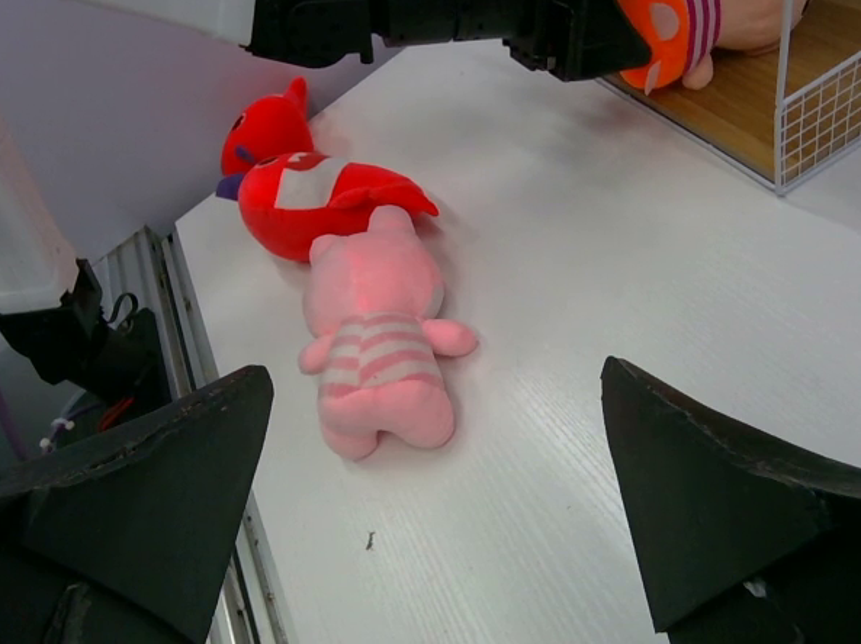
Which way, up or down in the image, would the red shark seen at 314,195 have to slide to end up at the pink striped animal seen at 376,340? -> Down.
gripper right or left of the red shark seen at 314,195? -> Right.
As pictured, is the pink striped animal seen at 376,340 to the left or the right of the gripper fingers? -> Left.
